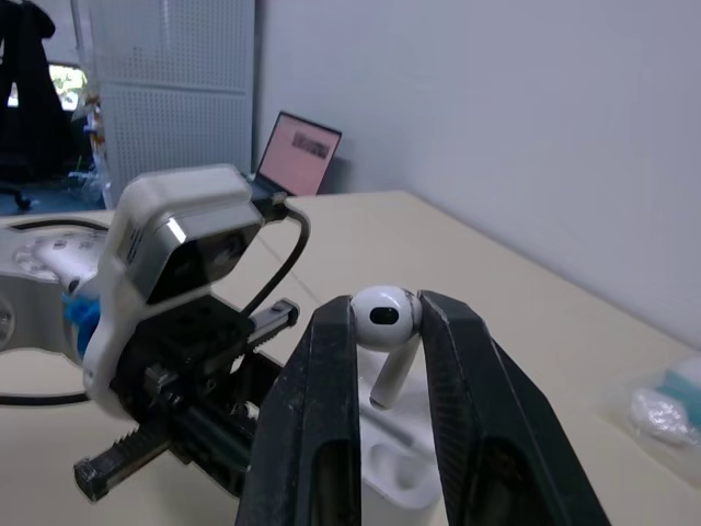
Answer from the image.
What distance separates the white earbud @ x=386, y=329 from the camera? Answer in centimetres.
9.4
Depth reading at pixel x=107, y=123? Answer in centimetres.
118.0
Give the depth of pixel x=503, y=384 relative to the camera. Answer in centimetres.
6.6
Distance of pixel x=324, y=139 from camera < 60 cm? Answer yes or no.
no
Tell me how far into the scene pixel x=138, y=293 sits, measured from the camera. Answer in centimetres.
15.4
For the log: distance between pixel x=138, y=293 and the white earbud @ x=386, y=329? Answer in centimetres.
10.3
